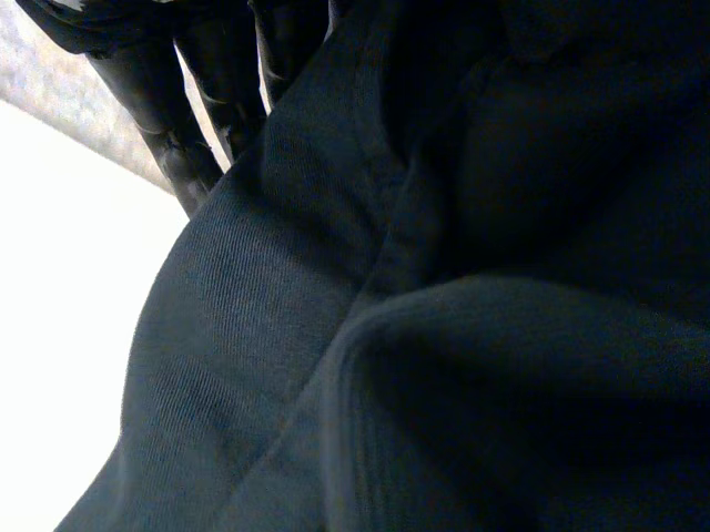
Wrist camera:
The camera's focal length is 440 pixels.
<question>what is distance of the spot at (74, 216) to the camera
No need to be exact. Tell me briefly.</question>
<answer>The camera is 45 centimeters from the spot at (74, 216).</answer>
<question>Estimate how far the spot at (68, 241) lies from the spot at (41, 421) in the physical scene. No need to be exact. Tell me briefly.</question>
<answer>approx 19 centimeters</answer>
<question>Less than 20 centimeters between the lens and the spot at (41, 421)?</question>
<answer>no</answer>
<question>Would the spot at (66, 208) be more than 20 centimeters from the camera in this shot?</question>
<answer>yes</answer>
